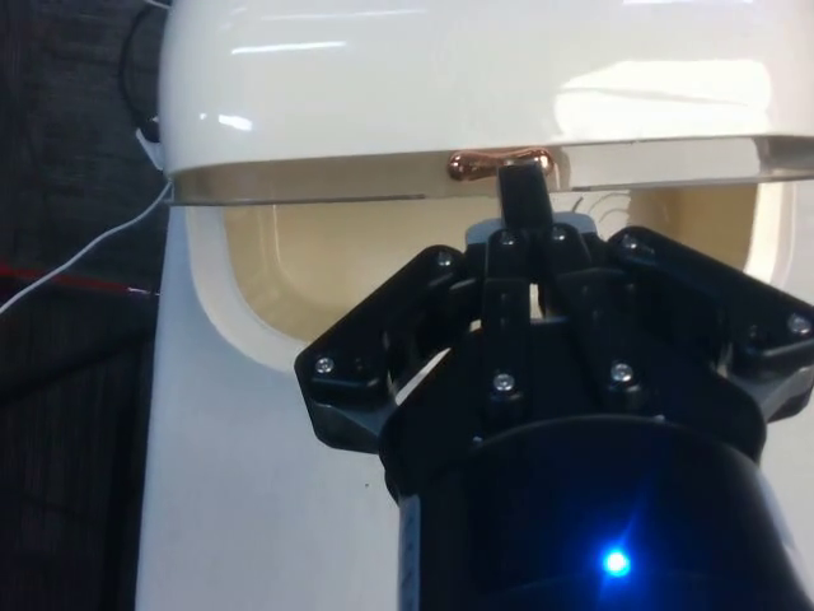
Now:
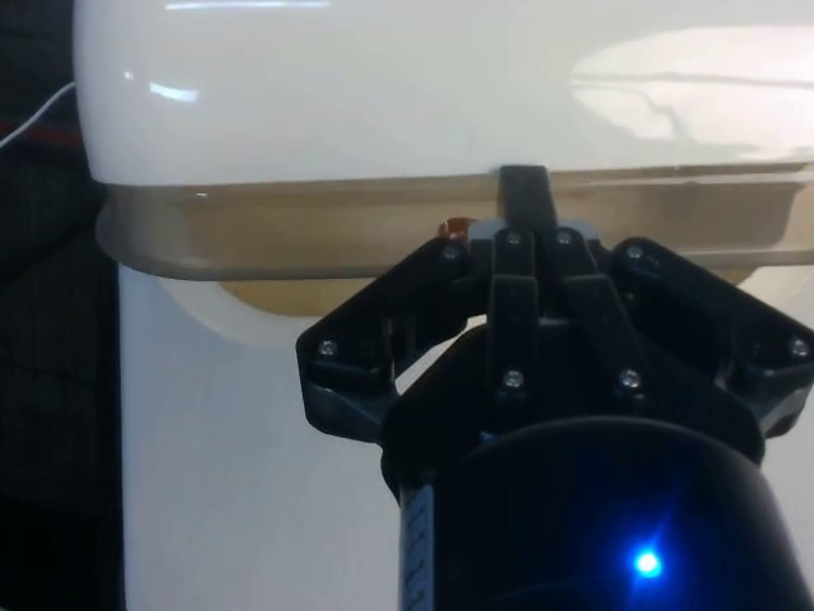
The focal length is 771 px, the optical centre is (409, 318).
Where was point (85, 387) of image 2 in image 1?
[90, 531]
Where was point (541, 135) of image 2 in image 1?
[529, 126]
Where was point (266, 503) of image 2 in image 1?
[277, 580]
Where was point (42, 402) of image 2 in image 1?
[45, 547]
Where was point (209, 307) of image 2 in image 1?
[245, 334]
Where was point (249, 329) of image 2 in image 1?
[280, 353]
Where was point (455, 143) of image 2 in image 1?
[463, 133]
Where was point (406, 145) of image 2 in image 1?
[423, 135]
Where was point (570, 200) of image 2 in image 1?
[555, 176]
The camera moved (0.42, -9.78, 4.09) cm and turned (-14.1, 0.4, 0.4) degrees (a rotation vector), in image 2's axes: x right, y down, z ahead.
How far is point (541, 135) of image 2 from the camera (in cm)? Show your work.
Match in image 1: (529, 126)
Lens distortion: small
Without the rotation = (529, 126) rotated by (14.1, -0.4, -0.4) degrees = (533, -94)
Shift in y = -94 - 135 = -229 px
Pixels from centre = -94 - 318 = -412 px
Depth = (focal length × move down - pixels from centre × move ahead) / shift = (771 × (-9.78) - (-412) × 4.09) / (-229) = (-7540.38 - (-1685.08)) / (-229) = -5855.3 / (-229) = 25.6 cm
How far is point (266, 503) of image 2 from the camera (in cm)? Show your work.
Match in image 1: (277, 580)
Lens distortion: small
Without the rotation = (277, 580) rotated by (14.1, -0.4, -0.4) degrees = (279, 382)
Shift in y = 382 - 503 = -121 px
Pixels from centre = 382 - 318 = 64 px
Depth = (focal length × move down - pixels from centre × move ahead) / shift = (771 × (-9.78) - 64 × 4.09) / (-121) = (-7540.38 - 261.76) / (-121) = -7802.14 / (-121) = 64.5 cm
